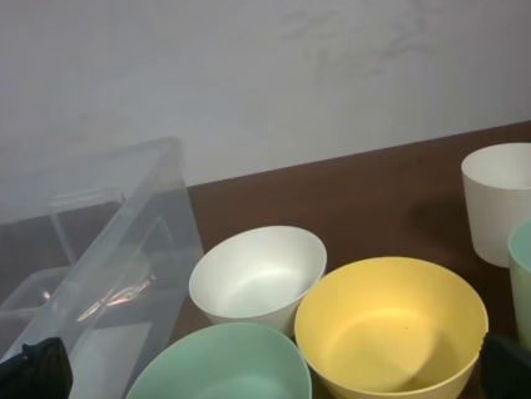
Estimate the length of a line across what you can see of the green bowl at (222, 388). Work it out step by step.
Actual span ≈ 11.5 cm
Opposite edges: (135, 380), (309, 380)
Apparent span = 309 − 135 = 174 px
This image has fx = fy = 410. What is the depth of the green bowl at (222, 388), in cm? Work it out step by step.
Distance from the camera = focal length × actual span / apparent span = 410 × 11.5 / 174 = 27.1 cm
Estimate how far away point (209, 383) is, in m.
0.296
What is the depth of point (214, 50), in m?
0.554
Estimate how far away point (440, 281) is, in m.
0.290
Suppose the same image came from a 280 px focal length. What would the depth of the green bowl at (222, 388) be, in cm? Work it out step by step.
Distance from the camera = focal length × actual span / apparent span = 280 × 11.5 / 174 = 18.5 cm
